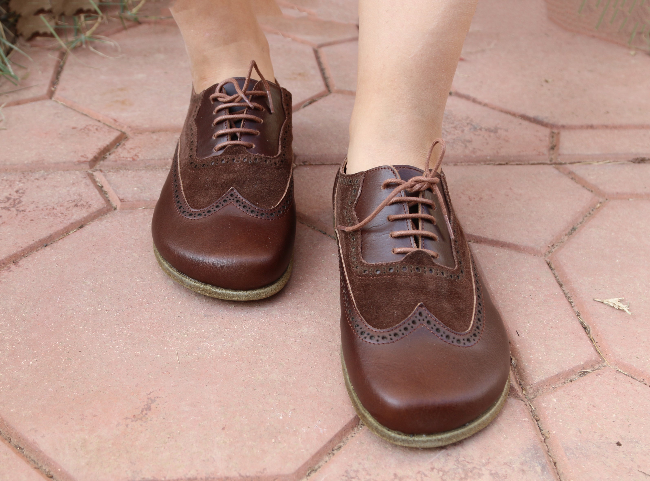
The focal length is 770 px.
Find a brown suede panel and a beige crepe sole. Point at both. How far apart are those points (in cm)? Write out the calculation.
Brown suede panel: pixel (405, 273), depth ≈ 53.0 cm
Beige crepe sole: pixel (422, 437), depth ≈ 48.6 cm
Offset in the image plane ≈ 10.2 cm
Depth offset = 53.0 − 48.6 = 4.4 cm
Straight-line distance = √(offset in the image plane² + depth offset²) = √(10.2² + 4.4²) = 11.1 cm
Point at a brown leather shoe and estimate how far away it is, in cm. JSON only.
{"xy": [415, 311], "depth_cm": 51.3}
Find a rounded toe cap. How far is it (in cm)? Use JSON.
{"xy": [427, 381], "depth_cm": 48.6}
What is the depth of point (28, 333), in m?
0.56
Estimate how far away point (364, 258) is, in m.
0.55
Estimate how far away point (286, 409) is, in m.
0.52
